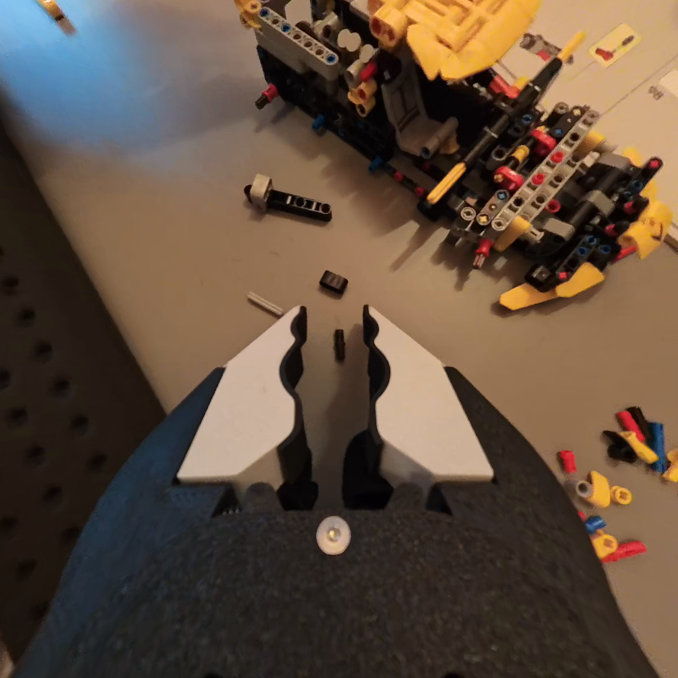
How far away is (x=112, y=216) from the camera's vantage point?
0.591 feet

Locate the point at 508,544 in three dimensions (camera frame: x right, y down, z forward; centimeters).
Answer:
(3.1, 3.7, 5.2)

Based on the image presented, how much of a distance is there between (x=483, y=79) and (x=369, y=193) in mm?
78

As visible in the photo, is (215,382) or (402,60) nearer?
(215,382)

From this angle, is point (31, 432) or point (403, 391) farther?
point (31, 432)

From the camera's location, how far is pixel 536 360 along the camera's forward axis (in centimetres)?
15.6

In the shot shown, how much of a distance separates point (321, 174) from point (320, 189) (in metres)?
0.01

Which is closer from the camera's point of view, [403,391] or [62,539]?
[403,391]

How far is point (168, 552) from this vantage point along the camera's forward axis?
0.05 metres

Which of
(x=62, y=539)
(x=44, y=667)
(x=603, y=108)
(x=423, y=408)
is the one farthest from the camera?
(x=603, y=108)

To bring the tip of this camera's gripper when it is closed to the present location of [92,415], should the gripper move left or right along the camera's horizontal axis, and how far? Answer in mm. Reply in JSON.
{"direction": "left", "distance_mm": 119}

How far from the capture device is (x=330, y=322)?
0.16 metres

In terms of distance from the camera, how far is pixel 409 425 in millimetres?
74

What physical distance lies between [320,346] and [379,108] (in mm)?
137

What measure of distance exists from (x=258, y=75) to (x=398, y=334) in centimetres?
21.5

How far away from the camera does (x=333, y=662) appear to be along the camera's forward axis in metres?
0.04

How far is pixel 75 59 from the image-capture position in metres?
0.20

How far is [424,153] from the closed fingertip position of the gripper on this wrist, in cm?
10.1

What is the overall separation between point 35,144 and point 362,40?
222 mm

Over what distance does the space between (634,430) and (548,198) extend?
127 millimetres

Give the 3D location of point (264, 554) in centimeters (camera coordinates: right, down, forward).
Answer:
(-1.2, 3.6, 4.7)

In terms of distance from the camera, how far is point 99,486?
13.2 centimetres

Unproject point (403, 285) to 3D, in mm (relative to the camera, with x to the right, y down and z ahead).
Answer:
(38, -32, 167)

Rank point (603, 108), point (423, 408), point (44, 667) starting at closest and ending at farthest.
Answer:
point (44, 667), point (423, 408), point (603, 108)

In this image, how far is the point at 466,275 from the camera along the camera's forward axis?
167 mm

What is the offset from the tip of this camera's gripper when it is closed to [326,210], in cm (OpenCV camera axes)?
(-0.7, -6.3, 2.1)

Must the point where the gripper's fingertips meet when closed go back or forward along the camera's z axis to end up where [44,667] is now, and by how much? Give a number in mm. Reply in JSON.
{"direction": "back", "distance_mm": 113}
